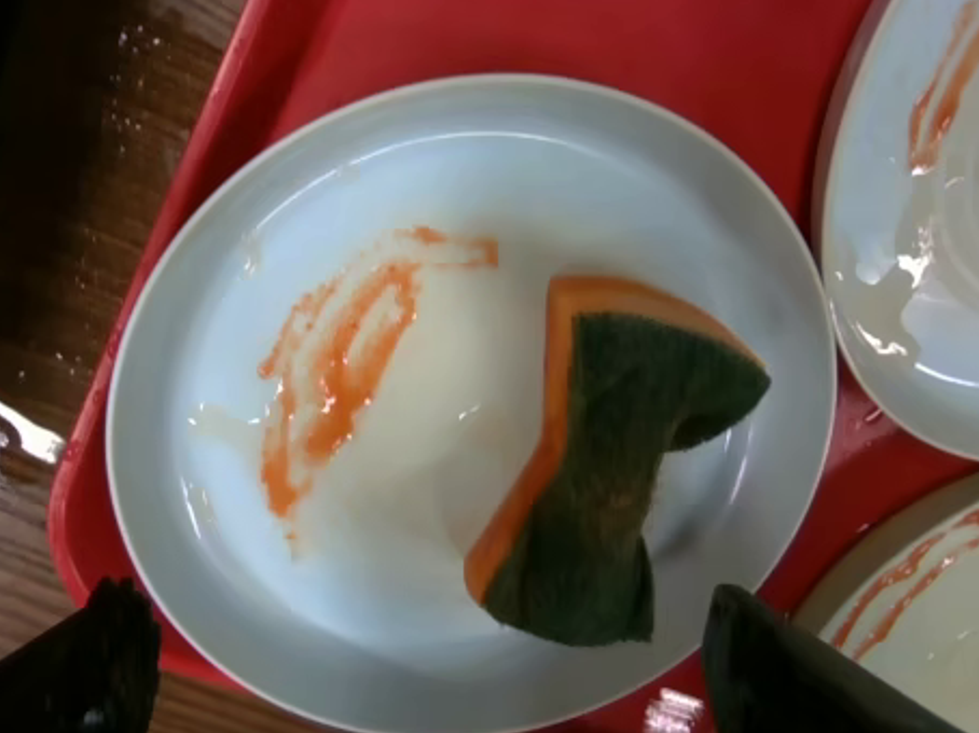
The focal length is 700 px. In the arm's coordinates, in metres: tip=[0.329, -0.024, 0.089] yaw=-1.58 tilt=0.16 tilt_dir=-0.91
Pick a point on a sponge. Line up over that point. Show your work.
Sponge: at (656, 378)
Where the gripper would land: (380, 377)
Error right in the image ≈ 0.061 m
Error up in the image ≈ 0.011 m
Image right, in the arm's axes = (cos(yaw), sin(yaw)) = (cos(-1.58), sin(-1.58)) = (-0.009, -1.000)
Image up, in the arm's axes = (-sin(yaw), cos(yaw)) = (1.000, -0.009)
Move = error right × image right + error up × image up = 0.061 × (-0.009, -1.000) + 0.011 × (1.000, -0.009) = (0.010, -0.061) m
Goal = tip + move = (0.329, -0.024) + (0.010, -0.061) = (0.339, -0.085) m
Length of the move = √(0.010² + (-0.061)²) = 0.062 m
Already lined up (within 0.02 m)? 0.062 ≥ 0.02, so no
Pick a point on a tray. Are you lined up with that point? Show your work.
Tray: at (727, 52)
Where the gripper would land: (380, 377)
Error right in the image ≈ 0.084 m
Error up in the image ≈ 0.081 m
Image right, in the arm's axes = (cos(yaw), sin(yaw)) = (cos(-1.58), sin(-1.58)) = (-0.009, -1.000)
Image up, in the arm's axes = (-sin(yaw), cos(yaw)) = (1.000, -0.009)
Move = error right × image right + error up × image up = 0.084 × (-0.009, -1.000) + 0.081 × (1.000, -0.009) = (0.080, -0.085) m
Goal = tip + move = (0.329, -0.024) + (0.080, -0.085) = (0.409, -0.109) m
Length of the move = √(0.080² + (-0.085)²) = 0.117 m
Lined up (within 0.02 m)? 0.117 ≥ 0.02, so no
